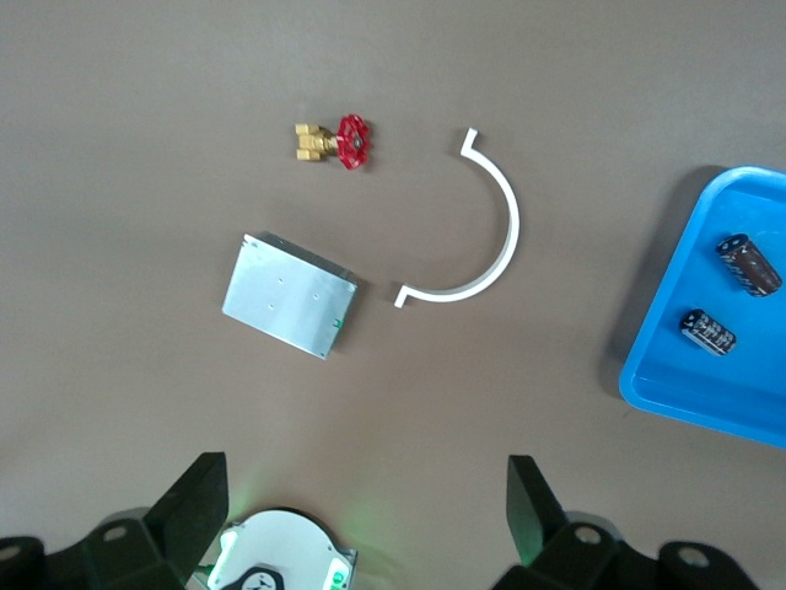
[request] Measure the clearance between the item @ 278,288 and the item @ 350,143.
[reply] Approximately 8.7 centimeters.
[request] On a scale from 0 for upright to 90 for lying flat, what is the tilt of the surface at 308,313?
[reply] Approximately 89 degrees.
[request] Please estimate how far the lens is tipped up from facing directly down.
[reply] Approximately 19 degrees.
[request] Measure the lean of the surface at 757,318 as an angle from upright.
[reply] Approximately 89 degrees.
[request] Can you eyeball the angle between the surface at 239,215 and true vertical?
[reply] Approximately 90 degrees.
